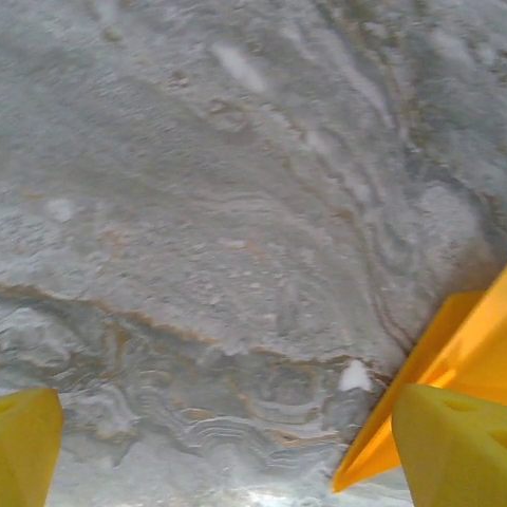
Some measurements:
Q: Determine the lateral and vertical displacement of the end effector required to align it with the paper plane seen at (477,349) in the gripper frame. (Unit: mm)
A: The sideways and vertical offset from the gripper's axis to the paper plane seen at (477,349) is 150 mm to the right and 84 mm down.
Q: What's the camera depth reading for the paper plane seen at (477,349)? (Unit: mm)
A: The camera sees the paper plane seen at (477,349) at a depth of 243 mm.
